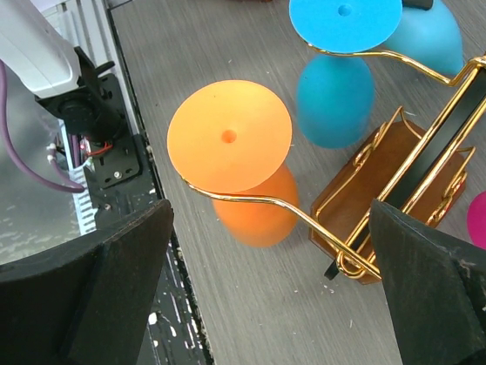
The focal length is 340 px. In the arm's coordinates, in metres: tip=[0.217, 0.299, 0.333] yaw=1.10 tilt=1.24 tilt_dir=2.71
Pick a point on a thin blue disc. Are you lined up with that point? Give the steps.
Thin blue disc: pixel (345, 4)
Where the gripper would land, going straight down: (300, 268)
Gap right in the image: about 0.046 m
Gap up in the image: about 0.151 m
Image right, in the arm's axes = (cos(yaw), sin(yaw)) = (cos(1.10), sin(1.10)) = (0.454, 0.891)
Image up, in the arm's axes = (-sin(yaw), cos(yaw)) = (-0.891, 0.454)
Move = gap right * image right + gap up * image up = 0.046 * (0.454, 0.891) + 0.151 * (-0.891, 0.454) = (-0.114, 0.110) m
Goal = tip + move = (0.217, 0.299) + (-0.114, 0.110) = (0.103, 0.409) m
Distance to move = sqrt((-0.114)^2 + 0.110^2) = 0.158 m
Lined up (within 0.02 m)? 0.158 >= 0.02, so no
